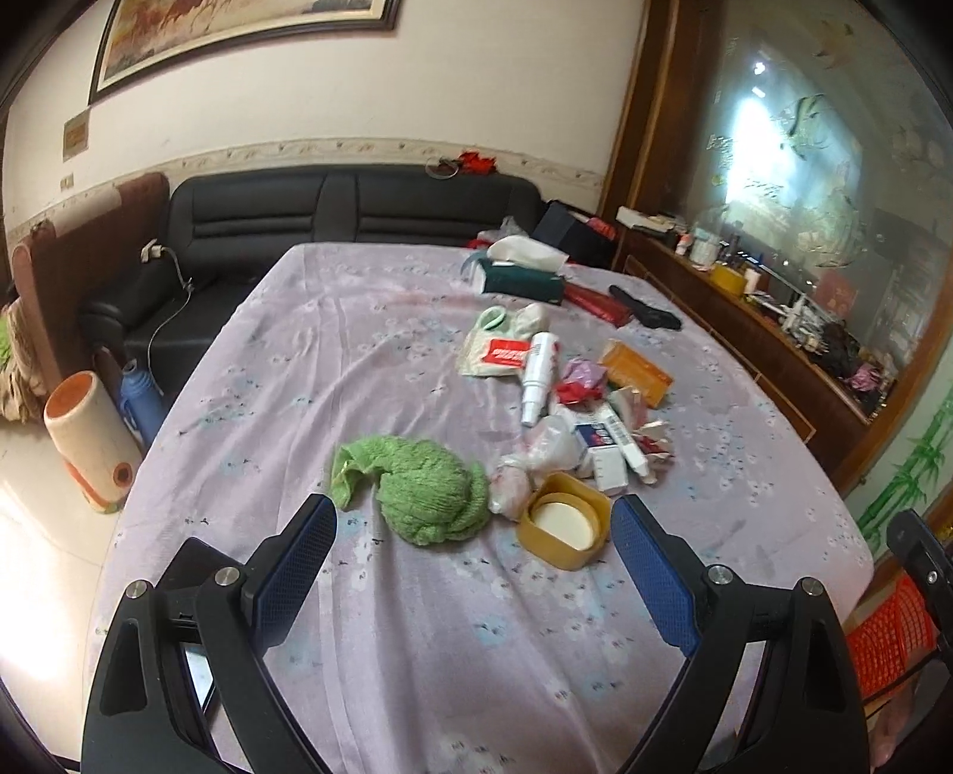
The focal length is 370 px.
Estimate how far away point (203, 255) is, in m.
1.204
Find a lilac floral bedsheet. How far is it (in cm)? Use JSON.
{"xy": [475, 657], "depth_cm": 18.8}
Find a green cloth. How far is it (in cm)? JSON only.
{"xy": [432, 501], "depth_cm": 23.0}
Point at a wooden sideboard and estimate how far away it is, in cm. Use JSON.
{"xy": [782, 369], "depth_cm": 62.6}
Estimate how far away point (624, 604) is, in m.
0.230
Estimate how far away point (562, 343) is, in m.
0.527
